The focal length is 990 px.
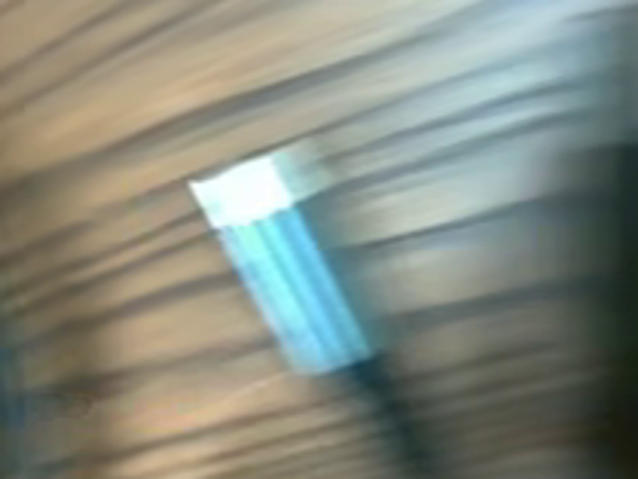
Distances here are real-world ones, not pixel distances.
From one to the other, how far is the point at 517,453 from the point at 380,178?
3.7 centimetres

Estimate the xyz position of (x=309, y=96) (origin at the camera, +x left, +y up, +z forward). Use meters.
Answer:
(0.001, 0.018, 0.125)

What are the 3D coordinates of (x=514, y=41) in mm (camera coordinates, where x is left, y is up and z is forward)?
(-22, 22, 117)

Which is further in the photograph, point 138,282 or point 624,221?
point 138,282

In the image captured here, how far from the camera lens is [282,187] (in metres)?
0.13

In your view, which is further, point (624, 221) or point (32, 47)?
point (32, 47)

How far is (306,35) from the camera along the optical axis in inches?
4.90

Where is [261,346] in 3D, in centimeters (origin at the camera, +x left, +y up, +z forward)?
(0.8, -1.4, 13.1)

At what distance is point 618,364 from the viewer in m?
0.12

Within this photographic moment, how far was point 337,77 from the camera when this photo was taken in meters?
0.12

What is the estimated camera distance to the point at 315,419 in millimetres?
129

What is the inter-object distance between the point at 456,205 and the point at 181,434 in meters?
0.05

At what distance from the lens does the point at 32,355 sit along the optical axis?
14.4 cm

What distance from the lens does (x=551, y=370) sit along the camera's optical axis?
11.8 centimetres

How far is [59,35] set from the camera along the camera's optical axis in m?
0.14

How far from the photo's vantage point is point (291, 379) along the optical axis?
0.426ft

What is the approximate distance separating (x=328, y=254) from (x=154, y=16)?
0.04 metres

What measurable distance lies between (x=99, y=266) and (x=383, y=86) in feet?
0.15

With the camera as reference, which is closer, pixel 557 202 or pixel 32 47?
pixel 557 202
